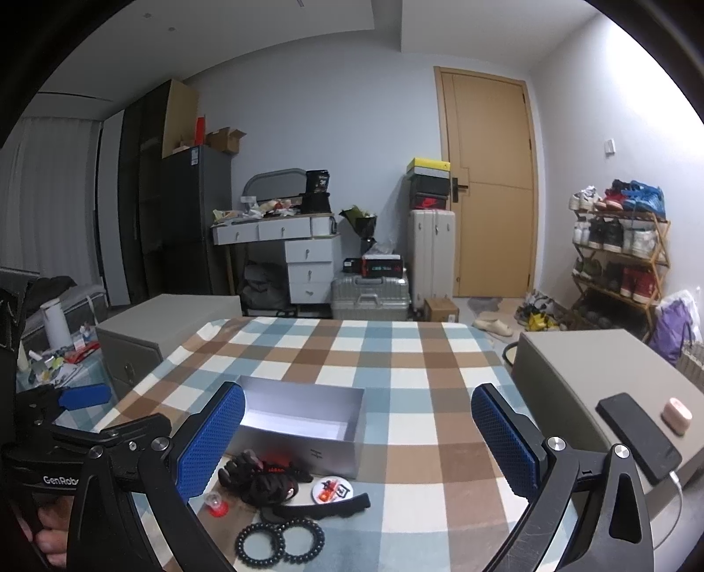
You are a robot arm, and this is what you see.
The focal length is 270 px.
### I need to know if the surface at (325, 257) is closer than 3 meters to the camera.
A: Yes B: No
A: Yes

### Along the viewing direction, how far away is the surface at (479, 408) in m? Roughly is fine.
0.1 meters

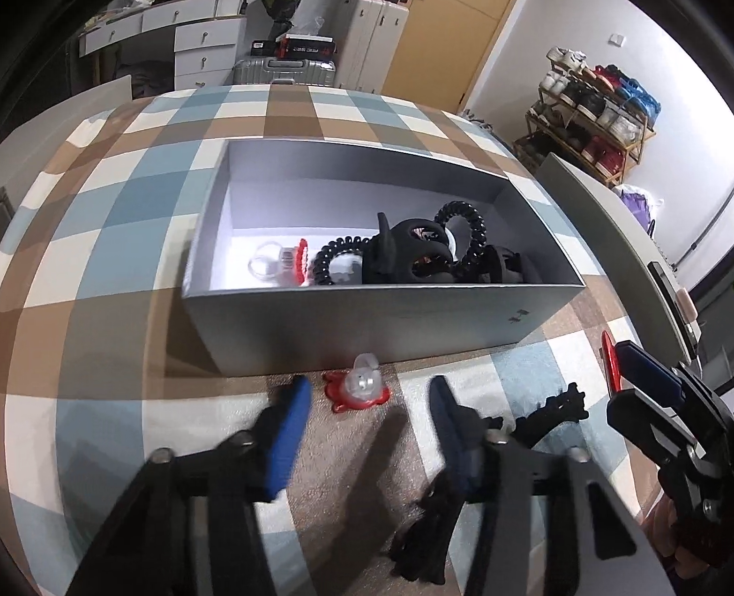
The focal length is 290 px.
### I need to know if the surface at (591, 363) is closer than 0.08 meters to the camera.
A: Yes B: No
B: No

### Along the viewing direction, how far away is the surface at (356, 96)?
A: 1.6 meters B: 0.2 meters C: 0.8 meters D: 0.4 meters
D: 0.4 meters

